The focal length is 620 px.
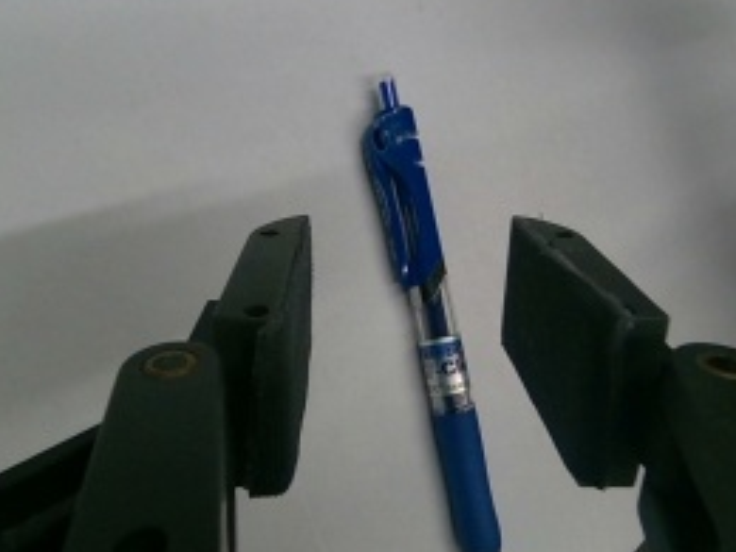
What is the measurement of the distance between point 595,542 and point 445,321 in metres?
0.10

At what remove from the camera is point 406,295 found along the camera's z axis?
176mm

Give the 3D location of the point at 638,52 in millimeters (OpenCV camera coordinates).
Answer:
(120, -99, 269)

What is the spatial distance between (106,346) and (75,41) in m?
0.07

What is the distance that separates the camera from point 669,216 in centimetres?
26.2

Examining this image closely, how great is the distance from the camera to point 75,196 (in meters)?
0.13

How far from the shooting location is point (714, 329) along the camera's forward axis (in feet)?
0.87

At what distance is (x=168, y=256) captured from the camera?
0.14 metres

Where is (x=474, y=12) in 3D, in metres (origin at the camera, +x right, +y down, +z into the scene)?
(0.037, -0.092, 0.212)

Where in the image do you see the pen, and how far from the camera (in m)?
[428, 332], 0.172 m

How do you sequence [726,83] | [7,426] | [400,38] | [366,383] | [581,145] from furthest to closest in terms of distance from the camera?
[726,83] > [581,145] > [400,38] > [366,383] > [7,426]

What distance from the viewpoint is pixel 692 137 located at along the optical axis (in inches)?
11.15

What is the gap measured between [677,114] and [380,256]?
7.43 inches

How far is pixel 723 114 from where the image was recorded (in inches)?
12.01

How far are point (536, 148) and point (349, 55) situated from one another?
79 mm

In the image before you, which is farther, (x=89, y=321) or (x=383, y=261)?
(x=383, y=261)

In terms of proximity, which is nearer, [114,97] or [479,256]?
[114,97]

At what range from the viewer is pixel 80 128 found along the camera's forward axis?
13.3cm
